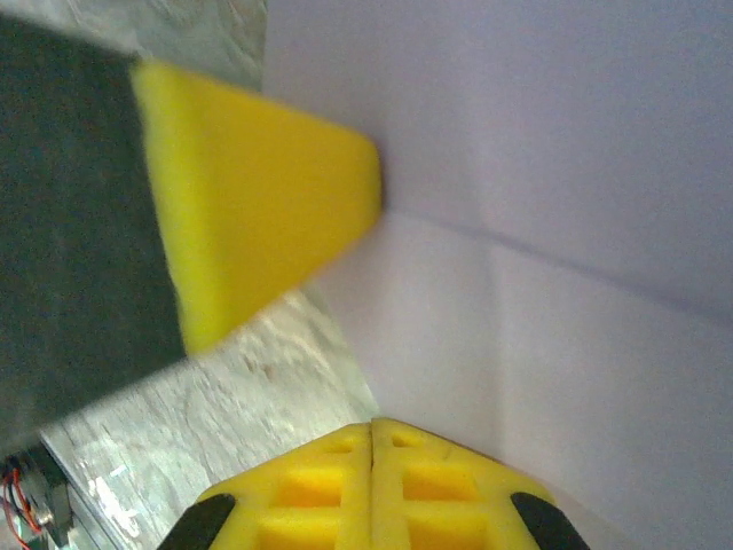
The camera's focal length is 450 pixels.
Ranking pixel x=151, y=413 and pixel x=714, y=72 by depth, the farther comes out as pixel x=151, y=413.
Ranking pixel x=318, y=409 and pixel x=557, y=471 by depth, the farther comes out as pixel x=318, y=409.
The scene depth at pixel x=608, y=505 is 67 millimeters.
